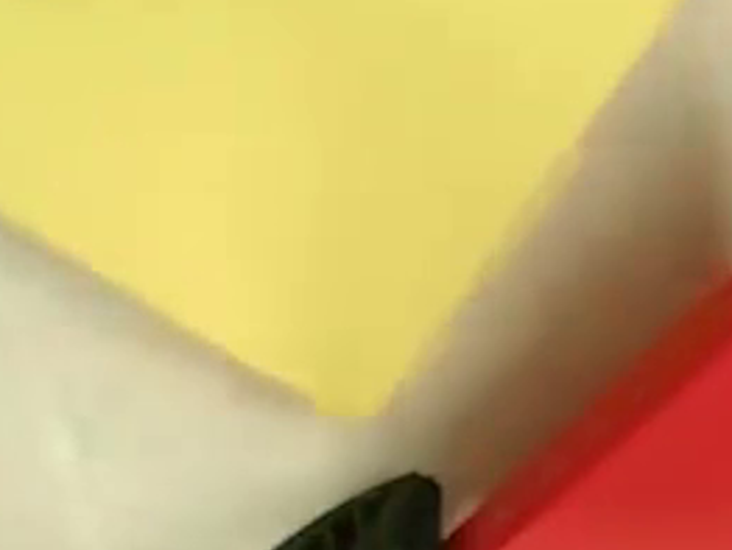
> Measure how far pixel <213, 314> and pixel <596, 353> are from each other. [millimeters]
35 mm
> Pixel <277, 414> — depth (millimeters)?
118 mm
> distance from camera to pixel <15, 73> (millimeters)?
103 mm
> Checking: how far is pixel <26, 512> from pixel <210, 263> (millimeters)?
33 mm
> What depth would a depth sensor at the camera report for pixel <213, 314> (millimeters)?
108 mm
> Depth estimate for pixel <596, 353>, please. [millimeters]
115 mm
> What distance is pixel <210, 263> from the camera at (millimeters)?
107 mm
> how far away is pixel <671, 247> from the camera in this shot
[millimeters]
112 mm
